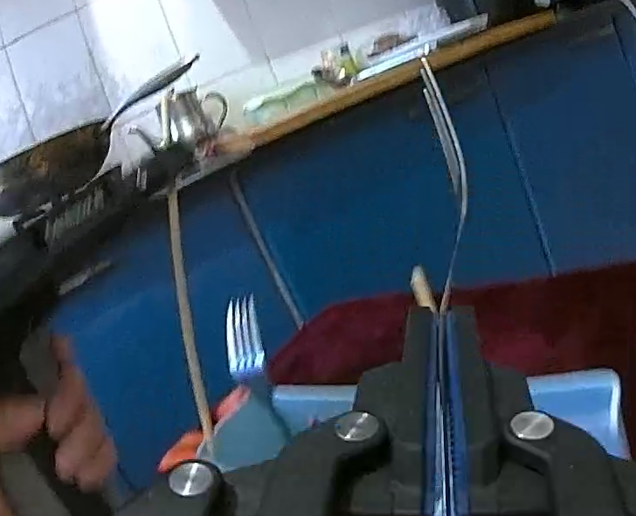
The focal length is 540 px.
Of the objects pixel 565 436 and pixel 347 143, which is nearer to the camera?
pixel 565 436

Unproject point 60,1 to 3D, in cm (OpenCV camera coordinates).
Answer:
(-64.3, -56.3, 106.2)

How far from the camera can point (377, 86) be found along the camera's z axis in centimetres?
75.3

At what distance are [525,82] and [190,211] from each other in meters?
0.622

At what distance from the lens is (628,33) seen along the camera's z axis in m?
0.936

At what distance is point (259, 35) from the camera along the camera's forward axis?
121.2cm

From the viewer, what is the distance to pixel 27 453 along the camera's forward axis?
0.180m

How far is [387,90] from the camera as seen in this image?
793mm

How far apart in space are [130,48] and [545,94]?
92.1 centimetres

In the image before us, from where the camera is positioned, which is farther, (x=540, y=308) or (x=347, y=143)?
(x=347, y=143)

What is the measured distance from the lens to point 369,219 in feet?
2.729

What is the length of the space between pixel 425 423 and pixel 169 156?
8.37 inches

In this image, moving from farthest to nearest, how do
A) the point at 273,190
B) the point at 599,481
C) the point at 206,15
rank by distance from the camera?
the point at 206,15 → the point at 273,190 → the point at 599,481

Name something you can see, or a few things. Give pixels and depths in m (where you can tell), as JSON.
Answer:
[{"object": "blue holder", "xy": [573, 388], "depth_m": 0.181}, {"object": "thin metal utensil", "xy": [451, 147]}]

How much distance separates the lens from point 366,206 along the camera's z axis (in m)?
0.827

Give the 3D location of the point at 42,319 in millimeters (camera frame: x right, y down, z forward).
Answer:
(-109, 27, 191)

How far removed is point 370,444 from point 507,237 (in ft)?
2.973

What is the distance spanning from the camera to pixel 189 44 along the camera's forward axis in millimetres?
1172
